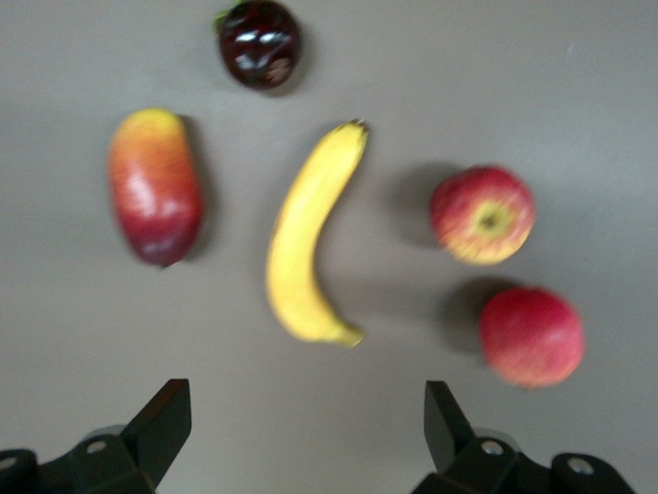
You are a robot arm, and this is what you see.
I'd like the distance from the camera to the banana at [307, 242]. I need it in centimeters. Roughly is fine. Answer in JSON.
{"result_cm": 31}
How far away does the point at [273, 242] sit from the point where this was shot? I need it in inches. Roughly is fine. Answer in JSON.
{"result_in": 12}
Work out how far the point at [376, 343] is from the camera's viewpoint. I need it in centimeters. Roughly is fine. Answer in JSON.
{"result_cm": 37}
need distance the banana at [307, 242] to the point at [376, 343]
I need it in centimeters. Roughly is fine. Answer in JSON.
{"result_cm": 12}
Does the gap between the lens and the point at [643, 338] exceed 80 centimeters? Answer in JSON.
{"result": false}
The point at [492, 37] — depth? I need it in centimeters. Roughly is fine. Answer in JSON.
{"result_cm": 31}
